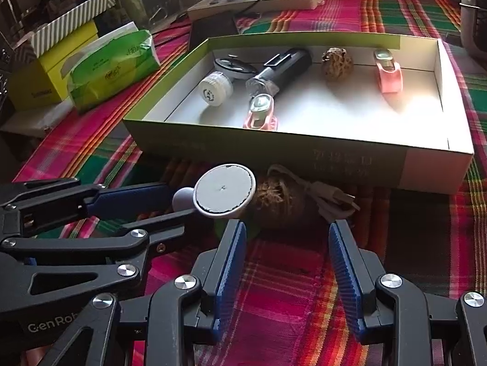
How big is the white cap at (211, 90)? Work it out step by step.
Actual size: about 2.9 cm
Endpoints: (203, 99), (227, 77)
Size in pixels = sqrt((227 - 203)^2 + (99 - 77)^2) = 33 px
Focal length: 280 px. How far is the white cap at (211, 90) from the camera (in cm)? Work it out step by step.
Depth = focal length * actual size / size in pixels = 280 * 2.9 / 33 = 24.6 cm
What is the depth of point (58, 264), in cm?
7.7
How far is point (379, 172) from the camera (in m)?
0.151
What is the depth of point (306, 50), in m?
0.255
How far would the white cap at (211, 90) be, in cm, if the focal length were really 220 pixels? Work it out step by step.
Depth = focal length * actual size / size in pixels = 220 * 2.9 / 33 = 19.3 cm
